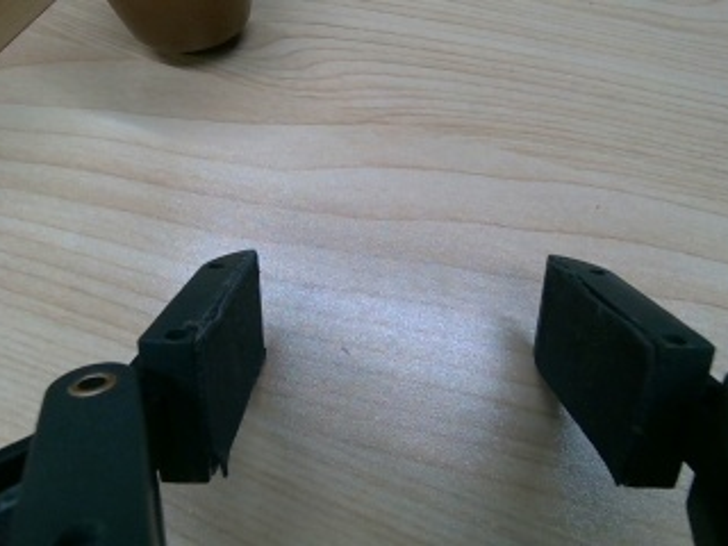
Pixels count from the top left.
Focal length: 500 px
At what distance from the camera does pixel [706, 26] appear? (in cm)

Around 16.5cm.

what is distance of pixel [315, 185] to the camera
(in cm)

I'd say 12.9cm.

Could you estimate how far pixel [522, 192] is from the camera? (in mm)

Estimated at 129mm.

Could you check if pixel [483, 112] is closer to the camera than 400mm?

yes

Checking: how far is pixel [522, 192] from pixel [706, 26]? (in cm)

Straight line: 10.2cm.

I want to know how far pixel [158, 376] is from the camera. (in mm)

Roughly 60mm from the viewpoint.

